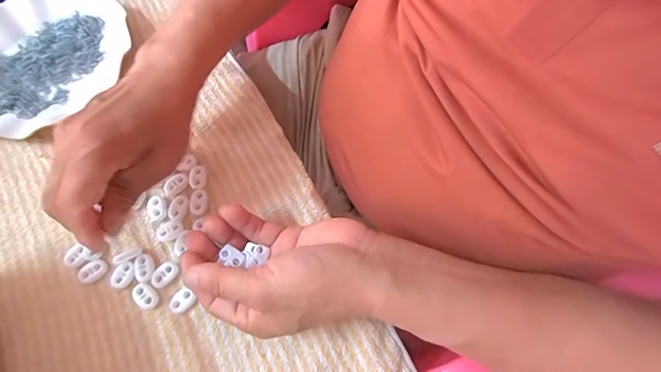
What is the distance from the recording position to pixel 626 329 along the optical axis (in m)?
0.248

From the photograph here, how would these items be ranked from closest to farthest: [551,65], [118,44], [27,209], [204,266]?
[551,65] → [204,266] → [27,209] → [118,44]

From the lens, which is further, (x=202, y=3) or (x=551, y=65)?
(x=202, y=3)

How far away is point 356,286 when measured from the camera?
0.231 m

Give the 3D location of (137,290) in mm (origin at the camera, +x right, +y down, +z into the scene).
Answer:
(-153, 82, 295)

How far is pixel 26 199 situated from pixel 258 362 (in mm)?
251

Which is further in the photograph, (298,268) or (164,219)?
(164,219)

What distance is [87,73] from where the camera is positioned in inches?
14.65

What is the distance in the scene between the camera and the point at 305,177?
342 millimetres

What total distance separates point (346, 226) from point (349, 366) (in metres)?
0.108

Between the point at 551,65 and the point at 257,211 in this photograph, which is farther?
the point at 257,211

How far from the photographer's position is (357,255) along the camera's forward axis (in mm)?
240

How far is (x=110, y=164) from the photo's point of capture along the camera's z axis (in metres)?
0.222

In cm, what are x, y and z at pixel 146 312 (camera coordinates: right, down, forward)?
(-14.5, 9.9, 29.5)

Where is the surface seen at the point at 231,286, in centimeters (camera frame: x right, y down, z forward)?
(-6.2, 6.3, 23.5)

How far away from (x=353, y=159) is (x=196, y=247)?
144 mm

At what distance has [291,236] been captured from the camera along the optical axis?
0.292 m

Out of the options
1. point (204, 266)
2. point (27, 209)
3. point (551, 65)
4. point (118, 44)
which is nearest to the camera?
point (551, 65)

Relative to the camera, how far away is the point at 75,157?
21.4 centimetres

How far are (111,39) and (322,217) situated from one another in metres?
0.289

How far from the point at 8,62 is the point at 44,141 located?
109 mm

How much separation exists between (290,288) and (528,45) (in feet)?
0.632

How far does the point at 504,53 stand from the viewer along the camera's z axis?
225 millimetres
